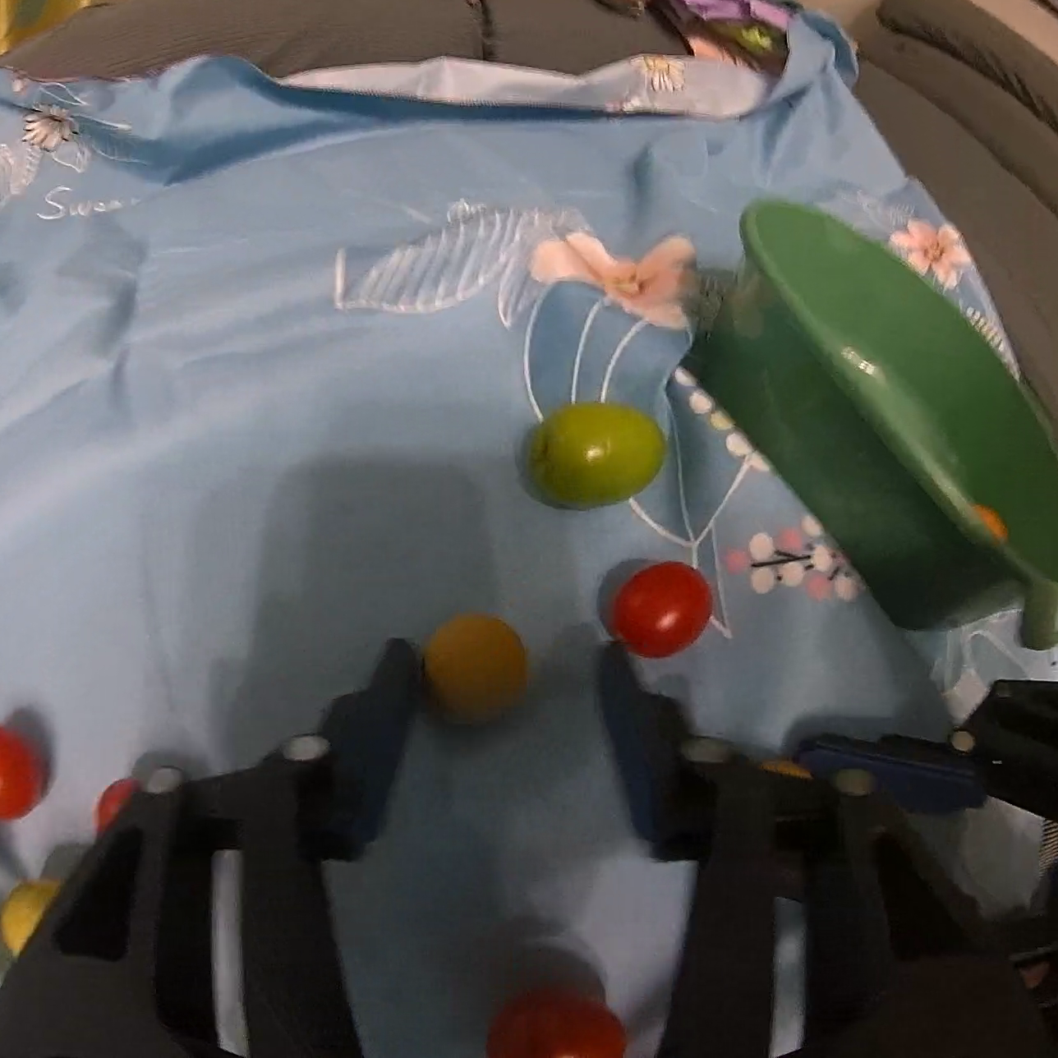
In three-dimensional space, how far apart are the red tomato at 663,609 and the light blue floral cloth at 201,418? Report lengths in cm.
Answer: 16 cm.
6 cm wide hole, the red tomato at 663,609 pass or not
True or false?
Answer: True.
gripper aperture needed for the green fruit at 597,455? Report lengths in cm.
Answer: 3 cm.
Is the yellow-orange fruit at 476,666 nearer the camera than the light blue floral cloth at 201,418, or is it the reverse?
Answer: The yellow-orange fruit.
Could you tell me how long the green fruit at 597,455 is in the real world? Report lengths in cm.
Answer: 4 cm.
